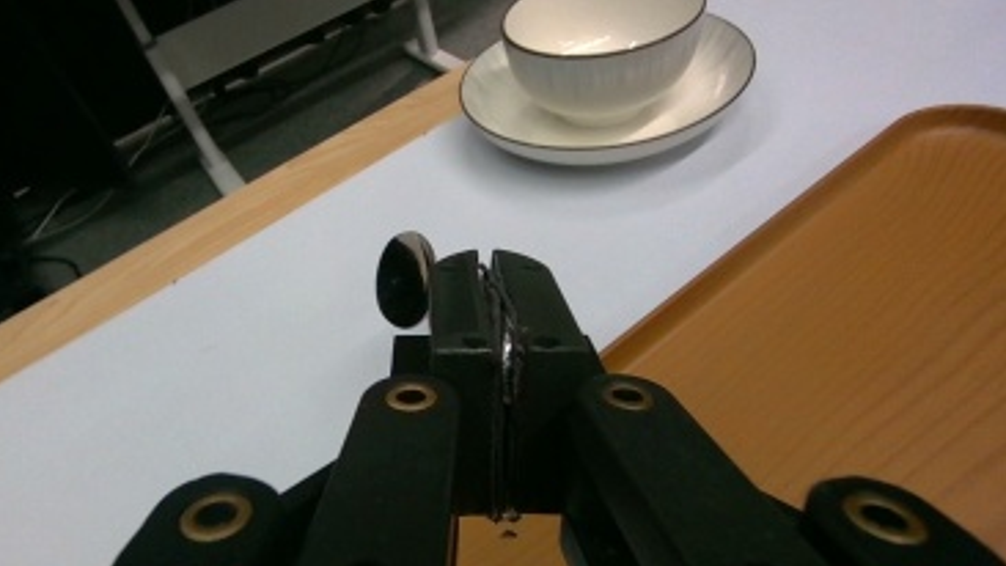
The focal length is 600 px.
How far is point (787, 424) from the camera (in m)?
0.224
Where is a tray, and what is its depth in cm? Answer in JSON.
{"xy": [828, 347], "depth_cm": 24.1}
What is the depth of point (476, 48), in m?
1.823
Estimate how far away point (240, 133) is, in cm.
181.6
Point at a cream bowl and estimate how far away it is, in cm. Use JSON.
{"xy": [600, 31], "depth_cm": 39.0}
